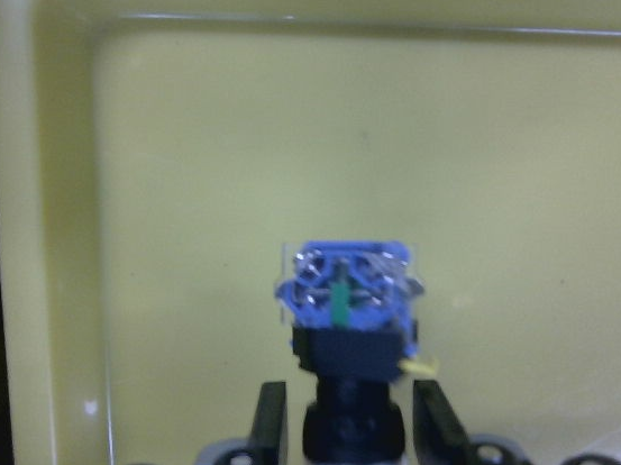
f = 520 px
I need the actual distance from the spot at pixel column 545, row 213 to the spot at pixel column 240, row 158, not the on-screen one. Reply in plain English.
Best guess: 12 centimetres.

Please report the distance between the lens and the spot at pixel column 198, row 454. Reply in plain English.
21 centimetres or so.

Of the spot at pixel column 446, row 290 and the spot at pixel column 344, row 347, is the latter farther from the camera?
nope

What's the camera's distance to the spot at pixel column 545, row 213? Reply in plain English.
Roughly 21 centimetres.

